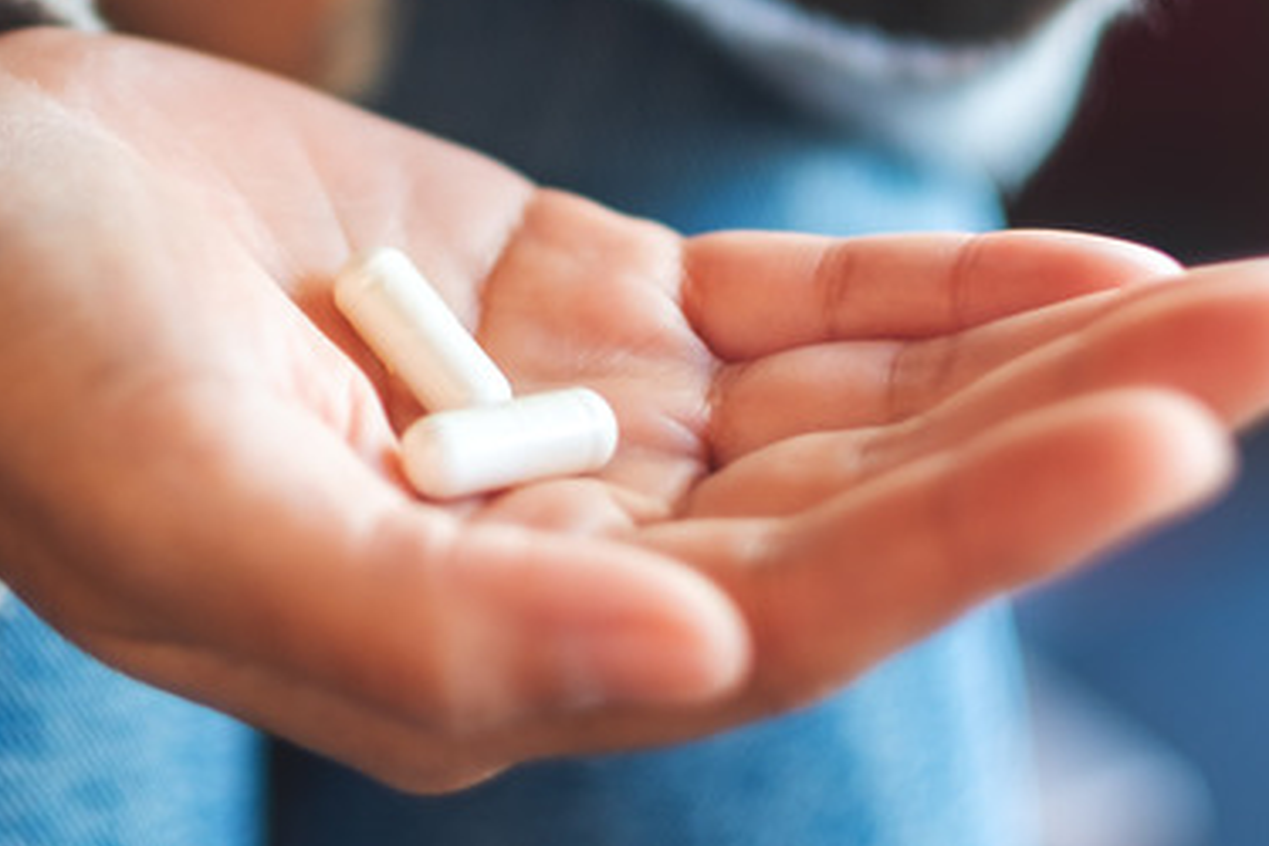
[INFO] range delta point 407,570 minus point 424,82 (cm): -14.6
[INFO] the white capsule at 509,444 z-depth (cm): 27.4
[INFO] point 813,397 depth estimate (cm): 28.2
